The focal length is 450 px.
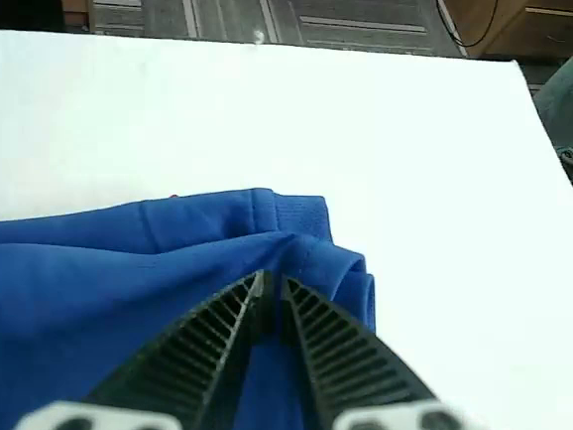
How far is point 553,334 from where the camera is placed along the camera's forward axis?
26.8cm

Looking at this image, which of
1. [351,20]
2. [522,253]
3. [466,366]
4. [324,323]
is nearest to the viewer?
[324,323]

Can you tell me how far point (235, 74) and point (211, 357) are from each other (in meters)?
0.224

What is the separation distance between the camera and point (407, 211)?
27.9 cm

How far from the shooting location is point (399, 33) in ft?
4.957

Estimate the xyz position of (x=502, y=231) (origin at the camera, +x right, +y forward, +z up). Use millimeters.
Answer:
(142, 292, -11)

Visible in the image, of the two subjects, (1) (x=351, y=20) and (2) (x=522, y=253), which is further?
(1) (x=351, y=20)

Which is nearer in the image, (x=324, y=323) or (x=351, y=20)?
(x=324, y=323)

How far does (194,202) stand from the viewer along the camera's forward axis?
18.7 cm

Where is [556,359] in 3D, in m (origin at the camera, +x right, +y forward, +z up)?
(0.160, 0.261, -0.086)

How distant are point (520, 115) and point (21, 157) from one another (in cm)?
34.1

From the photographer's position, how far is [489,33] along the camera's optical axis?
1.486 metres

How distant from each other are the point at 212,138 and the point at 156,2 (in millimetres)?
1205

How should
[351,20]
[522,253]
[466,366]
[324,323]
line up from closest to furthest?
[324,323]
[466,366]
[522,253]
[351,20]

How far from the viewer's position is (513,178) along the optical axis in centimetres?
31.7

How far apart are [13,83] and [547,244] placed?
338 millimetres

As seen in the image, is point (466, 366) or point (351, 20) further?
point (351, 20)

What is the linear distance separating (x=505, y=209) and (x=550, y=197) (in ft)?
0.152

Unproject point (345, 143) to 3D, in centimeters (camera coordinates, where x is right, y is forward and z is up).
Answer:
(3.8, 28.8, 4.6)

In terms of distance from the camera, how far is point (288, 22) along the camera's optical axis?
138.8 cm

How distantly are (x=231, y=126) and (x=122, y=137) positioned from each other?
0.061m

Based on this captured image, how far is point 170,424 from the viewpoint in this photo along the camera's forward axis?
2.87 inches

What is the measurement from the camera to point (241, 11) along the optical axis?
1.352 meters
